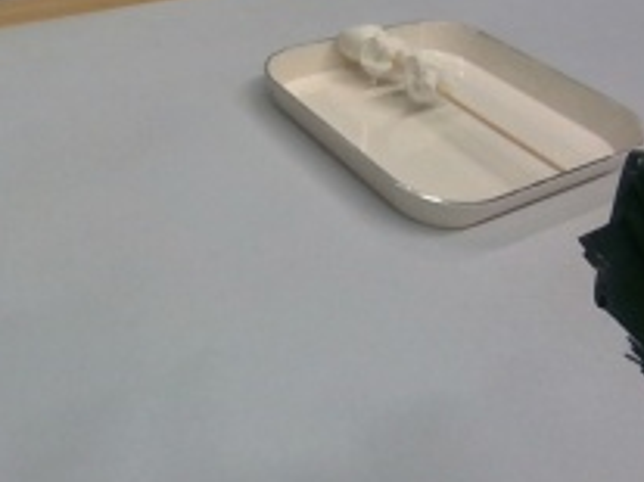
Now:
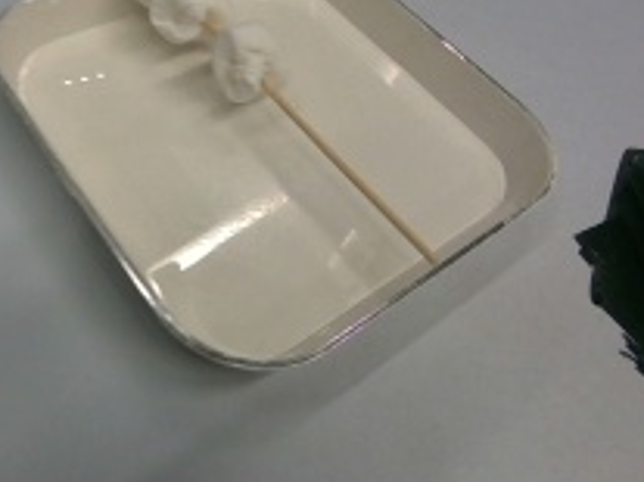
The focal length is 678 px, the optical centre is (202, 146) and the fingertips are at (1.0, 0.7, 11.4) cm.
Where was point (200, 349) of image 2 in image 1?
[412, 198]
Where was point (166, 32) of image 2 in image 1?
[369, 68]
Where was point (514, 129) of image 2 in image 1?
[614, 119]
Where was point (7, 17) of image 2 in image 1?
[277, 55]
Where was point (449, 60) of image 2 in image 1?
[565, 85]
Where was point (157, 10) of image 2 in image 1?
[364, 54]
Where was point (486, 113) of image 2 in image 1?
[595, 111]
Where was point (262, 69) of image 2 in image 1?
[437, 79]
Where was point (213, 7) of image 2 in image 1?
[400, 50]
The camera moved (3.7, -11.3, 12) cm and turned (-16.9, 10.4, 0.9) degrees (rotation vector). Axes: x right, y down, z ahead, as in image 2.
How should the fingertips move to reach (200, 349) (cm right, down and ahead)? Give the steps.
Same point in image 1: (412, 198)
Lens distortion: small
Corrected for the turn = (412, 198) rotated by (16.9, -10.4, -0.9) degrees = (284, -5)
Disparity in y = -5 − 349 = -354 px
Pixels from centre = -5 − 146 = -151 px
Depth = (focal length × move down − pixels from centre × move ahead) / disparity = (678 × (-11.3) − (-151) × 12) / (-354) = (-7661.4 − (-1812)) / (-354) = -5849.4 / (-354) = 16.5 cm
Right of the camera = (x − centre x) × depth / focal length = (200 − 202) × 16.5 / 678 = 0.0 cm
Down from the camera = (y − centre y) × depth / focal length = (349 − 146) × 16.5 / 678 = 4.9 cm
Offset = (right, down, depth) − fingertips = (0.0, 4.9, 16.5) − (1.0, 0.7, 11.4) = (-1.0, 4.2, 5.1) cm
If I closed now, would that point be between the fingertips? no
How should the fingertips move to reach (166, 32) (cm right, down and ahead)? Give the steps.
Same point in image 1: (369, 68)
Lens distortion: small
Corrected for the turn = (369, 68) rotated by (16.9, -10.4, -0.9) degrees = (247, -145)
Disparity in y = -145 − 32 = -177 px
Pixels from centre = -145 − 146 = -291 px
Depth = (focal length × move down − pixels from centre × move ahead) / disparity = (678 × (-11.3) − (-291) × 12) / (-177) = (-7661.4 − (-3492)) / (-177) = -4169.4 / (-177) = 23.6 cm
Right of the camera = (x − centre x) × depth / focal length = (166 − 202) × 23.6 / 678 = -1.3 cm
Down from the camera = (y − centre y) × depth / focal length = (32 − 146) × 23.6 / 678 = -4.0 cm
Offset = (right, down, depth) − fingertips = (-1.3, -4.0, 23.6) − (1.0, 0.7, 11.4) = (-2.3, -4.7, 12.2) cm
If I closed now, would that point be between the fingertips? no
